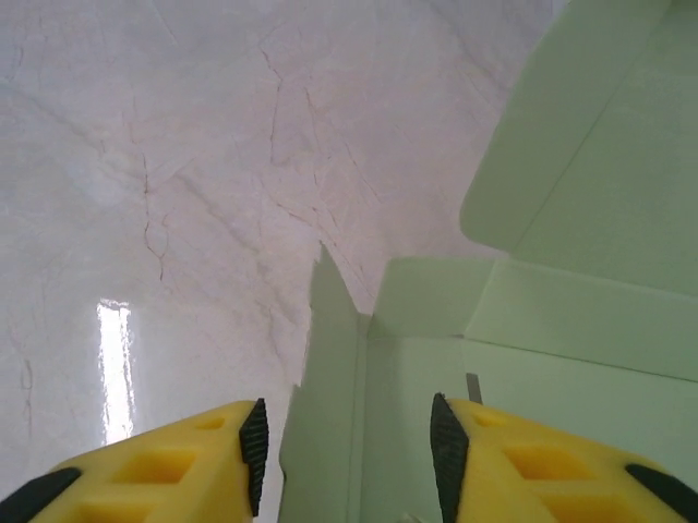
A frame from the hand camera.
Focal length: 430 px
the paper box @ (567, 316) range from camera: 0.163 m
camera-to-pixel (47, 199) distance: 0.220 m
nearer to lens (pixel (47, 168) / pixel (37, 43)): pixel (47, 168)
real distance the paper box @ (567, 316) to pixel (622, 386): 0.048 m
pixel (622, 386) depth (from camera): 0.180 m
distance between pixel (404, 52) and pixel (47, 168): 0.215 m
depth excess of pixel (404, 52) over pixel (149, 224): 0.050 m
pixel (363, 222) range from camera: 0.217 m
